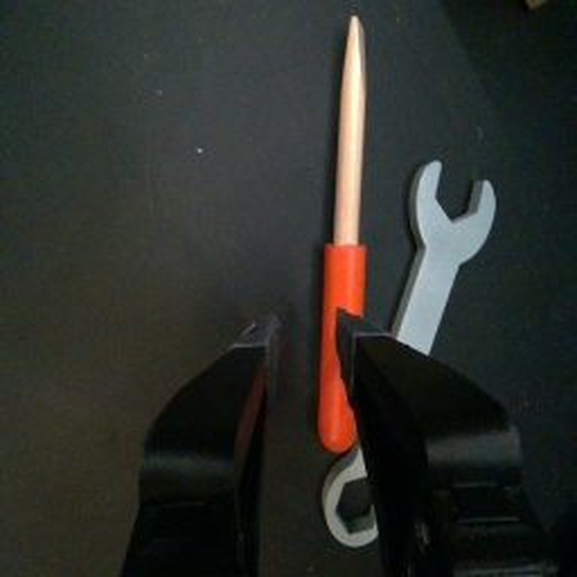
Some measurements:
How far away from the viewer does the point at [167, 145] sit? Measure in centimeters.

Roughly 14.8 cm

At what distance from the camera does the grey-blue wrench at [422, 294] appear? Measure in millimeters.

Roughly 171 mm

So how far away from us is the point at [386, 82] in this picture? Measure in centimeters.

Roughly 16.3 cm

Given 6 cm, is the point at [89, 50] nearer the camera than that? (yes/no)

No

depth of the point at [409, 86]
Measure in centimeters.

Roughly 16.5 cm

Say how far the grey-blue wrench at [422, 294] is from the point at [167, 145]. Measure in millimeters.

Roughly 127 mm

